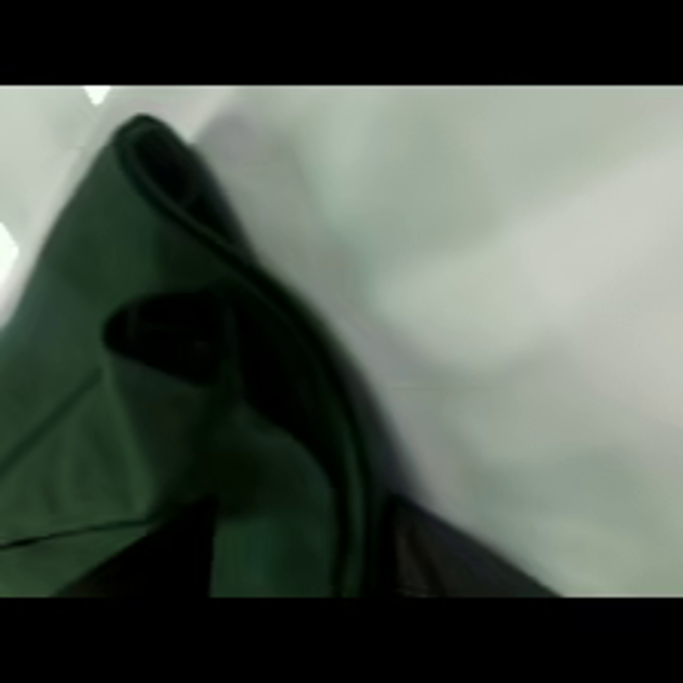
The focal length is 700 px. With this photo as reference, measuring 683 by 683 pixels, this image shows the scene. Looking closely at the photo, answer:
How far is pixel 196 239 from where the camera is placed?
0.17 meters

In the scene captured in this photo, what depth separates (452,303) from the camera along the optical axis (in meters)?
0.14

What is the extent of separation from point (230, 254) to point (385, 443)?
0.198 feet

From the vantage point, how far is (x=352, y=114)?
0.457 feet

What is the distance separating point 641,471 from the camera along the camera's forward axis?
0.13 metres

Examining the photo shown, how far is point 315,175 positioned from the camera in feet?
0.50

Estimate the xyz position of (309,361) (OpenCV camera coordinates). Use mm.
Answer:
(3, -4, 166)

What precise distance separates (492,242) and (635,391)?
3.7 centimetres

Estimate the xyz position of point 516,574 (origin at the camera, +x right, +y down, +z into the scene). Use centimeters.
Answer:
(4.7, 4.2, 14.9)

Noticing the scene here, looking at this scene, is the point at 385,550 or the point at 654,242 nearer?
the point at 654,242

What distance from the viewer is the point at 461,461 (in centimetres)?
15.8

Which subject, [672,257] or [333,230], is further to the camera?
[333,230]

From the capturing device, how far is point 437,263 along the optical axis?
0.14 m

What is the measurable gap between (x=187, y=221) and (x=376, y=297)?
2.07 inches

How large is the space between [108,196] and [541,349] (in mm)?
120

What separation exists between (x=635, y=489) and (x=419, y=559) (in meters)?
0.05

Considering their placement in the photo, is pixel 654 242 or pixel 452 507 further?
pixel 452 507

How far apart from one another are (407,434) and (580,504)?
0.138 feet

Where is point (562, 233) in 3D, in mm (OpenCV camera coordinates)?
(46, -25, 120)

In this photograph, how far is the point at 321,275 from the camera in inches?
6.44

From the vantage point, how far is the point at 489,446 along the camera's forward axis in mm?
151
